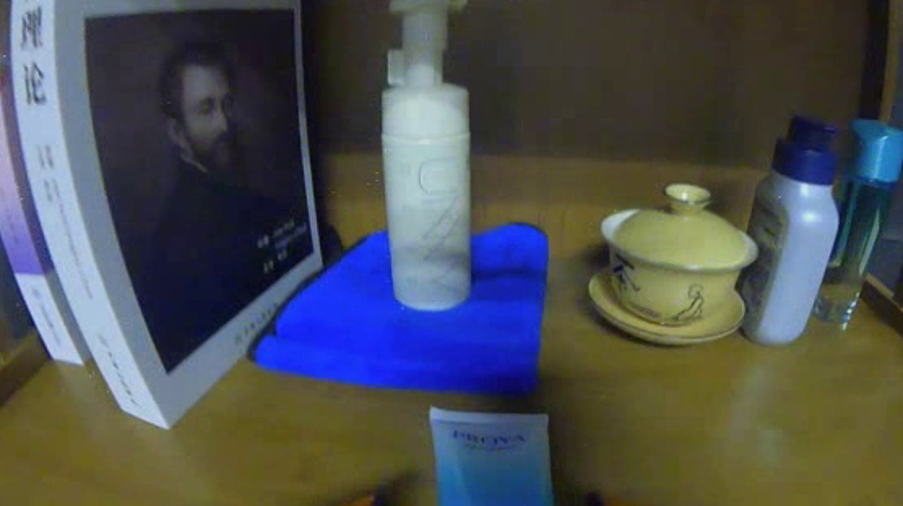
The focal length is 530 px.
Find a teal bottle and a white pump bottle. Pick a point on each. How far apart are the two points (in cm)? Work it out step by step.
Teal bottle: at (879, 141), depth ≈ 22.2 cm
White pump bottle: at (424, 101), depth ≈ 22.2 cm
Offset across the image ≈ 24.2 cm
Depth offset = 22.2 - 22.2 = 0.0 cm
Straight-line distance = √(offset across the image² + depth offset²) = √(24.2² + 0.0²) = 24.2 cm
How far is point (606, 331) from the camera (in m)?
0.281
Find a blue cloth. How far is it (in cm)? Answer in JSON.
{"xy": [345, 336], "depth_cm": 24.1}
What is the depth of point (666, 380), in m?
0.241
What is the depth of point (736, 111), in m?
0.316
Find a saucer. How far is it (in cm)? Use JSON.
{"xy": [676, 336], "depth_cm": 25.1}
